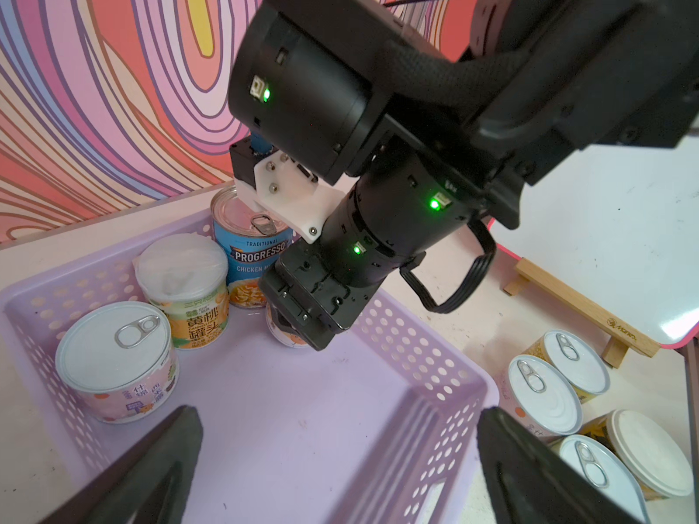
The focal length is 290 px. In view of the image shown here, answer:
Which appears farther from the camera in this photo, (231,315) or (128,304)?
(231,315)

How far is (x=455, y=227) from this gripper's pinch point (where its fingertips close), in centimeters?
10.0

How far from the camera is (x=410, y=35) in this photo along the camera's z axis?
0.118 meters

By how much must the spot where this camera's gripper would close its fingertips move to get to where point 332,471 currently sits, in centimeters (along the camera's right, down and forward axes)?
(-1.2, 12.5, 16.6)

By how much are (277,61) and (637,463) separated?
399 mm

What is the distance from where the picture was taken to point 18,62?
27.8 cm

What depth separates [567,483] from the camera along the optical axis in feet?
0.219

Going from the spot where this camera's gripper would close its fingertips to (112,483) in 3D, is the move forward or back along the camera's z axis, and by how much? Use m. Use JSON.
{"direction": "back", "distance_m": 0.032}

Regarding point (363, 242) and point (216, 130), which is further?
point (216, 130)

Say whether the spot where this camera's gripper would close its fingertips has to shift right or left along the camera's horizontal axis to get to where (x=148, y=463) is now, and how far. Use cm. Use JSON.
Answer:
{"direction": "left", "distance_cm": 4.7}

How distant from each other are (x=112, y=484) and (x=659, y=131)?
7.25 inches

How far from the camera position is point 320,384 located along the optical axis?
0.309m

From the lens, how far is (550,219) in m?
0.466

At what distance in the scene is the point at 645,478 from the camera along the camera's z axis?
0.264 metres

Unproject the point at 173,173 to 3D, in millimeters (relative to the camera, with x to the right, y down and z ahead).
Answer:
(-282, -133, 453)

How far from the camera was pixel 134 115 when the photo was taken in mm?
374

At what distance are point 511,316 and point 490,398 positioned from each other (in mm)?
239

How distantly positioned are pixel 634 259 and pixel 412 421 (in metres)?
0.383

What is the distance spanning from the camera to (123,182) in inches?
15.98

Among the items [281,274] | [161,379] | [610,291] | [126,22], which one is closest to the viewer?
[281,274]

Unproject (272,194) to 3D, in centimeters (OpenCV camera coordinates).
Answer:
(-5.2, -4.3, 19.5)

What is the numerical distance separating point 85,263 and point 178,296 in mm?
85

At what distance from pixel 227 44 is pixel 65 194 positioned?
29.1 cm

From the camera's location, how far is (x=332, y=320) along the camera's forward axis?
0.199 m

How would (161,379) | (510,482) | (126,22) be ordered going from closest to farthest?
1. (510,482)
2. (161,379)
3. (126,22)

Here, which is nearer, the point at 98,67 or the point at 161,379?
the point at 161,379

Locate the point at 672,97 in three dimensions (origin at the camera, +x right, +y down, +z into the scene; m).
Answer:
(0.102, -0.049, 0.096)
